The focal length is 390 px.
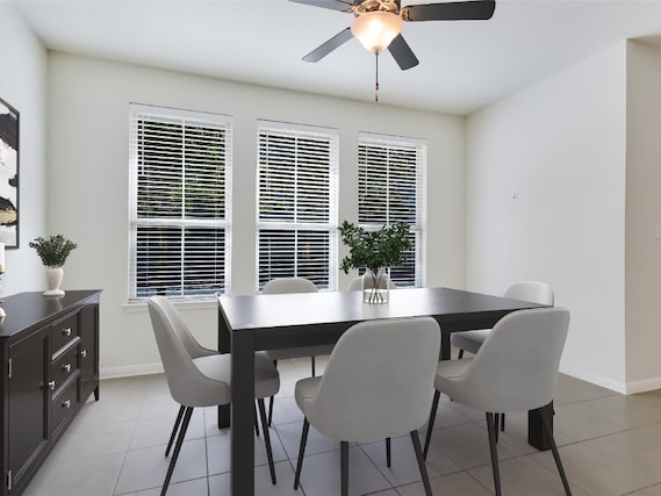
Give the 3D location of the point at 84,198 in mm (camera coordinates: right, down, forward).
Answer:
(-2141, -435, 3438)

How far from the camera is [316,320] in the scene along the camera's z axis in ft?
5.64

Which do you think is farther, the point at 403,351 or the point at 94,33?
the point at 94,33

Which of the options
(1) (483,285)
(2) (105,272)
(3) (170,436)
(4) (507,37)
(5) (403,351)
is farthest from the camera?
(1) (483,285)

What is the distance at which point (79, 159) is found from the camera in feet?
11.2

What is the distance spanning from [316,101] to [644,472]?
393 cm

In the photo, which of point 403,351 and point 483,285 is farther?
point 483,285

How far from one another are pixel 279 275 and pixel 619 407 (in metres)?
3.11

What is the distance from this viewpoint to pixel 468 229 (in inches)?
190

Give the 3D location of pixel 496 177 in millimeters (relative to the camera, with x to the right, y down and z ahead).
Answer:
(1897, -809, 4373)

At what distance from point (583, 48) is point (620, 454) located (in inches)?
119

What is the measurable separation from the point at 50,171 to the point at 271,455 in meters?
3.01

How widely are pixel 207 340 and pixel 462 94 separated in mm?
3692

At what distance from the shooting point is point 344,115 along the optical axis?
4274 mm

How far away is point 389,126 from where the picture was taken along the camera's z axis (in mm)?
4497

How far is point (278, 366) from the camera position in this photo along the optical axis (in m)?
3.82

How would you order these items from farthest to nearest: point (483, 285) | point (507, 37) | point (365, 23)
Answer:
point (483, 285) → point (507, 37) → point (365, 23)

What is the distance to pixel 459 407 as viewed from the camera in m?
2.85

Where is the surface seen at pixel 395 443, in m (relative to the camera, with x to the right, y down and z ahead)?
(0.39, 1.17, 2.31)

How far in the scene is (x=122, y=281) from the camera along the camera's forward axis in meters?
3.55

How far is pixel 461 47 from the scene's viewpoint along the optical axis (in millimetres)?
3136

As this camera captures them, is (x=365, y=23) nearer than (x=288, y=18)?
Yes

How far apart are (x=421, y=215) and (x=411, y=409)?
3.50m
